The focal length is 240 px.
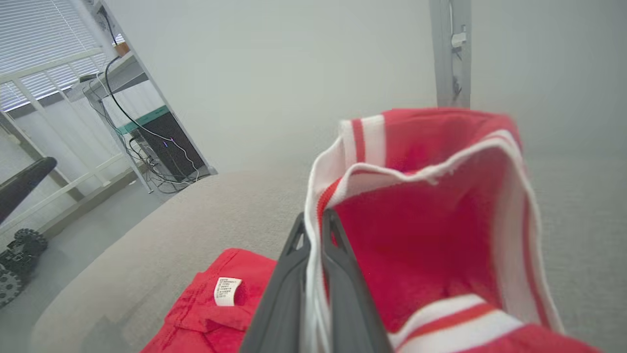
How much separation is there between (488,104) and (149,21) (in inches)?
41.15

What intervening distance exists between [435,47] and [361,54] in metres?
0.162

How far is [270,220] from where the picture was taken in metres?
0.400

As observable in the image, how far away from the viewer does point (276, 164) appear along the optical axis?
882 mm

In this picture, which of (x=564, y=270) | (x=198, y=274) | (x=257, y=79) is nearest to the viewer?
(x=564, y=270)

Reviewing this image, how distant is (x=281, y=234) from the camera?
0.354 metres

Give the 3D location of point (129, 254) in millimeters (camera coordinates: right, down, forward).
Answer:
(-372, 126, 486)

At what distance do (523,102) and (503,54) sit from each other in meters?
0.110

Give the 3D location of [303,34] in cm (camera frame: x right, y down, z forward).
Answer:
(-2.2, -40.3, 60.9)

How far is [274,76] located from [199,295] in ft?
2.068

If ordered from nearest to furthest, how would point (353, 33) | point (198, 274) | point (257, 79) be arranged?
point (198, 274) → point (353, 33) → point (257, 79)

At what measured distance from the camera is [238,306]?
256 millimetres

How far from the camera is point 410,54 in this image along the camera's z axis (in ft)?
1.750

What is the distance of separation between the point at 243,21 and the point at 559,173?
0.765 metres

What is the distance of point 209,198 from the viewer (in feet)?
1.959

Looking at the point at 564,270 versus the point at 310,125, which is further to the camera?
the point at 310,125

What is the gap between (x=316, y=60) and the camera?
0.631 metres

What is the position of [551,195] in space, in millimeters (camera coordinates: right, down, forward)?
(262, 3, 254)

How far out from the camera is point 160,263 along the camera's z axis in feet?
1.345

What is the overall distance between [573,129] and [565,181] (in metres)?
0.342

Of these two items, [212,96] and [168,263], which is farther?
[212,96]

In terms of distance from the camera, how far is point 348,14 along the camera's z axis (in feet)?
1.779

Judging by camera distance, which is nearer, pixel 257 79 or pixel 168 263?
pixel 168 263
